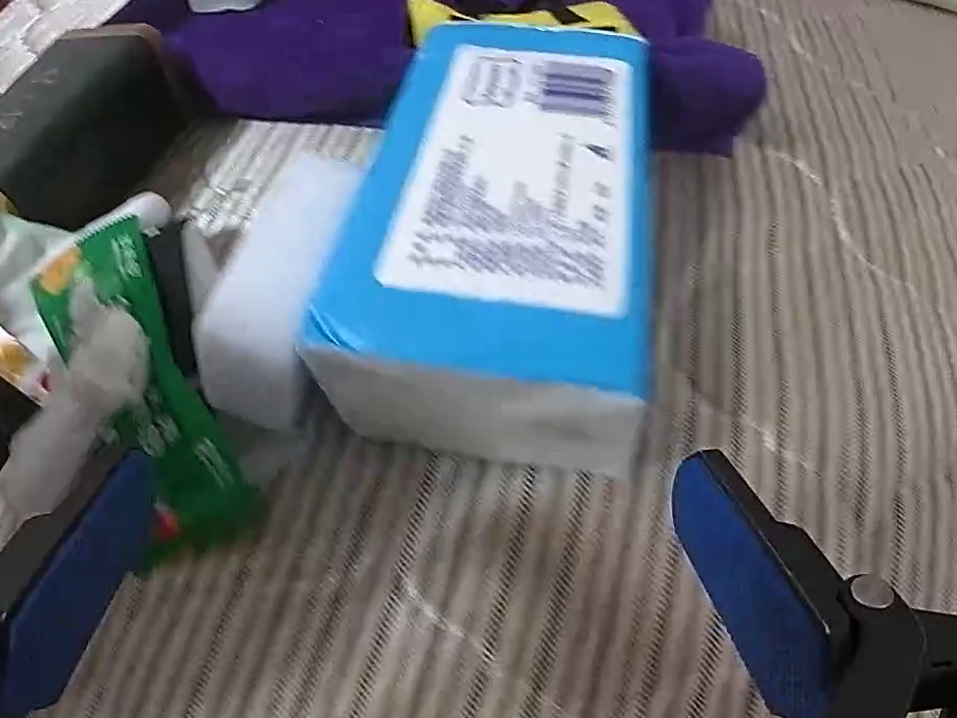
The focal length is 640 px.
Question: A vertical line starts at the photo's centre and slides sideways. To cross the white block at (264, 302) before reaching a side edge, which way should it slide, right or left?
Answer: left

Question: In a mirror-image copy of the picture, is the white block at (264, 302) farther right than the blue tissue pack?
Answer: yes

